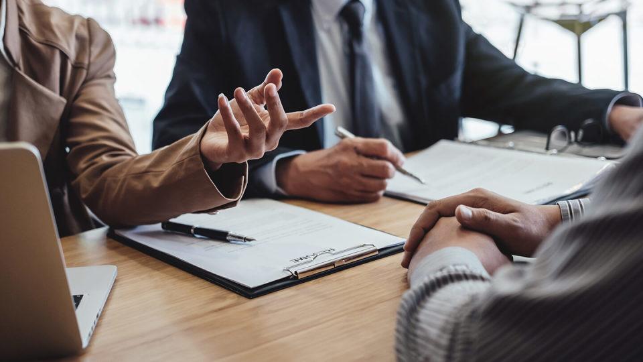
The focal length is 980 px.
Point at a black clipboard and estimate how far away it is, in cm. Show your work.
Position in the image: (238, 286)
Opposite edges: (107, 234), (398, 252)
Span in the image = sqrt((398 - 107)^2 + (252 - 234)^2) = 292 px
Actual span ≈ 31.8 cm
Distance from the camera = focal length * actual span / span in the image = 980 * 31.8 / 292 = 106.7 cm
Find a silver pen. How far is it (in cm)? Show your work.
Position in the image: (204, 232)
Opposite edges: (161, 224), (254, 240)
Span in the image = sqrt((254 - 161)^2 + (240 - 224)^2) = 94 px
Actual span ≈ 11.4 cm
Distance from the camera = focal length * actual span / span in the image = 980 * 11.4 / 94 = 118.9 cm
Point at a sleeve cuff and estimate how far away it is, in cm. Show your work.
Position in the image: (224, 179)
Opposite edges: (199, 130), (236, 204)
Span in the image = sqrt((236 - 199)^2 + (204 - 130)^2) = 83 px
Actual span ≈ 10.1 cm
Distance from the camera = focal length * actual span / span in the image = 980 * 10.1 / 83 = 119.3 cm
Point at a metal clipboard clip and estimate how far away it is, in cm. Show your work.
Position in the image: (331, 262)
Opposite edges: (286, 271), (376, 247)
Span in the image = sqrt((376 - 286)^2 + (271 - 247)^2) = 93 px
Actual span ≈ 10.3 cm
Distance from the camera = focal length * actual span / span in the image = 980 * 10.3 / 93 = 108.5 cm
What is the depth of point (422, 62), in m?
1.789
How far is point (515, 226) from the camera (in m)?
1.032
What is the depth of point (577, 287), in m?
0.775
